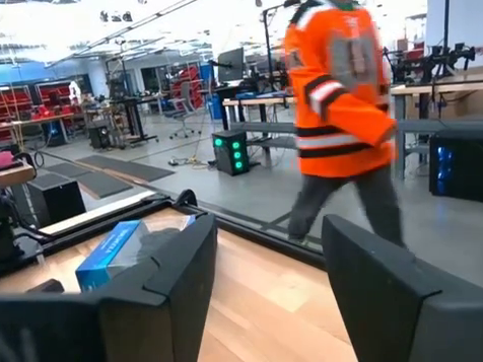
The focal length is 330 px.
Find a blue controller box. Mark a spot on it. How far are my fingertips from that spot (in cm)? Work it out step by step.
Where the fingertips would meet: at (267, 232), depth ≈ 10.9 cm
Blue controller box: at (136, 238), depth ≈ 56.0 cm
Ahead = object depth − fingertip depth = 56.0 − 10.9 = 45.1 cm
Right of the fingertips ≈ -18.2 cm
Down from the fingertips ≈ 8.7 cm
Distance = √(ahead² + right² + down²) = √(45.1² + (-18.2)² + 8.7²) = 49.4 cm
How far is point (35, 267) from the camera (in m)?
0.633
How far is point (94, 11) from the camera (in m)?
4.749
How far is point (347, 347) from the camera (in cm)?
33.8
